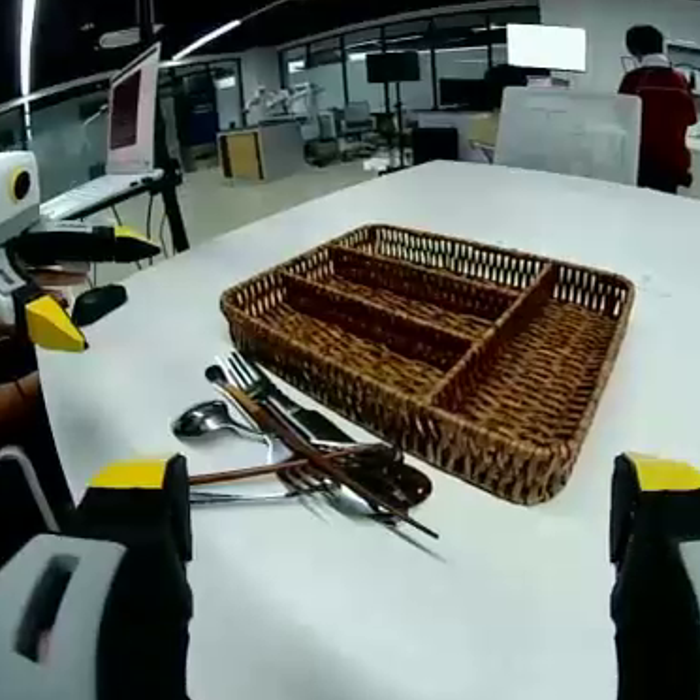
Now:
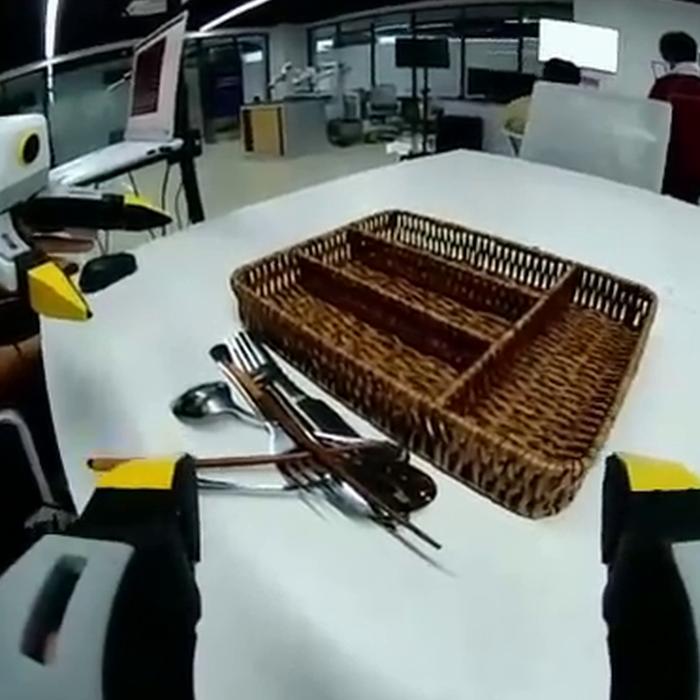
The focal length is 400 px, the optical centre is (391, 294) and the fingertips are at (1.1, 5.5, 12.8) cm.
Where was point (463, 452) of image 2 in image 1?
[454, 447]
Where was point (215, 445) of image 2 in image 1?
[215, 460]
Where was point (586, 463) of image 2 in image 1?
[572, 446]
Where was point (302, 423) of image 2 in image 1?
[298, 432]
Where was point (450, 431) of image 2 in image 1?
[439, 427]
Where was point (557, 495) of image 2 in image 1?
[548, 480]
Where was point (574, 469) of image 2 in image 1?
[561, 452]
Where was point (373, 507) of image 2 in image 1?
[372, 505]
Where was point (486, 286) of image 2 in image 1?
[466, 290]
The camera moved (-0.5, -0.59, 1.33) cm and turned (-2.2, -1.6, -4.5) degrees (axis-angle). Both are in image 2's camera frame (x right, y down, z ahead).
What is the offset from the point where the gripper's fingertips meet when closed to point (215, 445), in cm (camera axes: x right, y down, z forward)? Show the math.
In image 1: (215, 460)
Lens distortion: too large to triangulate
Estimated depth ≈ 25.4 cm
Right of the camera ≈ -12.8 cm
Down from the camera ≈ 11.0 cm
Offset = (right, down, depth) - fingertips = (-12.8, 11.0, 25.4) - (1.1, 5.5, 12.8) = (-13.9, 5.5, 12.6) cm
Between the fingers? no
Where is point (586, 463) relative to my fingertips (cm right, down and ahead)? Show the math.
In image 1: (572, 446)
Lens distortion: too large to triangulate
Estimated depth ≈ 17.9 cm
Right of the camera ≈ 10.3 cm
Down from the camera ≈ 9.0 cm
Offset = (right, down, depth) - fingertips = (10.3, 9.0, 17.9) - (1.1, 5.5, 12.8) = (9.2, 3.5, 5.1) cm
Between the fingers? no
